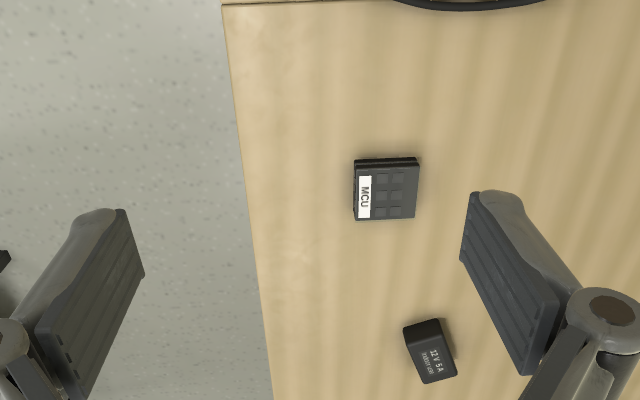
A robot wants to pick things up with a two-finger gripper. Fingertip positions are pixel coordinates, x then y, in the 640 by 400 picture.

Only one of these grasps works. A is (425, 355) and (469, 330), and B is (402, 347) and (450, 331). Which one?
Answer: B

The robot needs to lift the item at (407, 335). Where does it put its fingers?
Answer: [[404, 353], [453, 339]]

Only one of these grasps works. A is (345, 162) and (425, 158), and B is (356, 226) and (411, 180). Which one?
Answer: A

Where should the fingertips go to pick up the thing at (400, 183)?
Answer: [[344, 188], [422, 185]]

